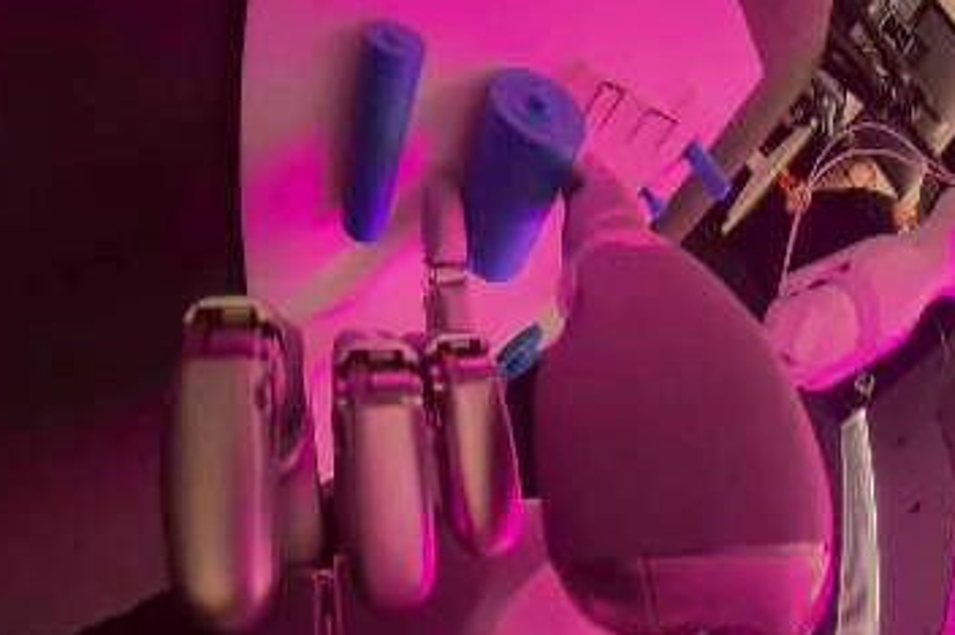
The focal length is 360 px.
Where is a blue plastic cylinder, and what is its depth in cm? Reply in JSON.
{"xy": [392, 58], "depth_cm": 6.7}
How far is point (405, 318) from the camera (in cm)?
17.6
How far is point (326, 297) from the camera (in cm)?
12.7
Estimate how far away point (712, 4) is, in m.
0.152
